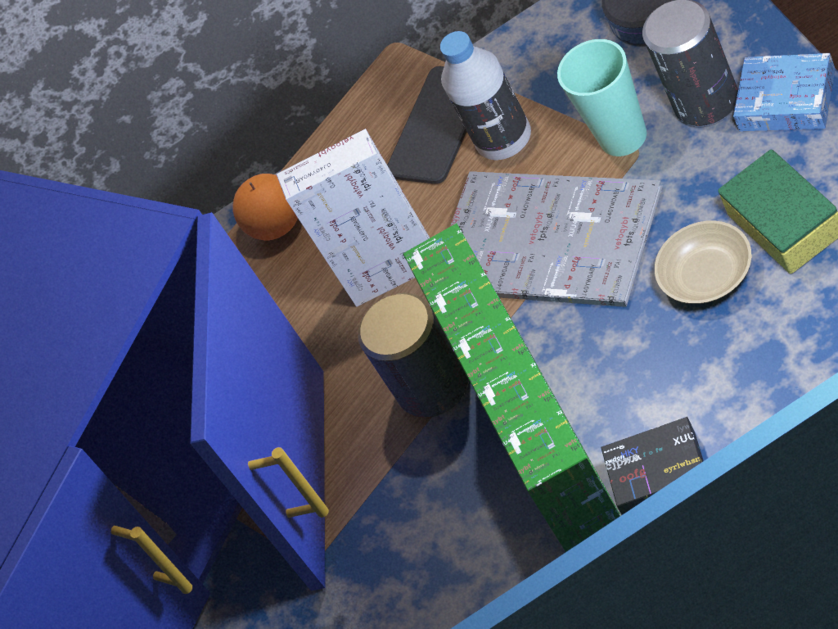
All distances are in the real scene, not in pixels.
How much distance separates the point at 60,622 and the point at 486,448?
17.01 inches

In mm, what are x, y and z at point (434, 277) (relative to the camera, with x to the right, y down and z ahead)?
(14, -33, 2102)

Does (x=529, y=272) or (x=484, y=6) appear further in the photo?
(x=484, y=6)

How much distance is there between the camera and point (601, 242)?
2.31 meters

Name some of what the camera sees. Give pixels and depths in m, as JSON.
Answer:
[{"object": "can", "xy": [412, 355], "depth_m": 2.193}, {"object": "sponge", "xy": [781, 210], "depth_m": 2.218}]

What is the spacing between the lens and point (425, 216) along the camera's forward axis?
2417 mm

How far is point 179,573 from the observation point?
7.011ft

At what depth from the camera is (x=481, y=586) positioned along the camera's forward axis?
215.5cm

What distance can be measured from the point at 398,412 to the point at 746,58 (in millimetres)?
487

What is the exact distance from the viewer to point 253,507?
82.25 inches

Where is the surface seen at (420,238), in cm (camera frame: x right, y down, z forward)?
(0.1, -7.4, 233.8)

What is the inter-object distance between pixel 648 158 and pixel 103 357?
0.60 metres

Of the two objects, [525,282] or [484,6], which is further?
[484,6]

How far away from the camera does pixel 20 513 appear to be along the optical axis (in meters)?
2.02

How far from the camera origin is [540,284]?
2307mm

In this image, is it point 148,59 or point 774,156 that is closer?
point 774,156

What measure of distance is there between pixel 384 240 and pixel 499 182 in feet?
0.48

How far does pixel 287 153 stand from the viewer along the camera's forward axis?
2.97m
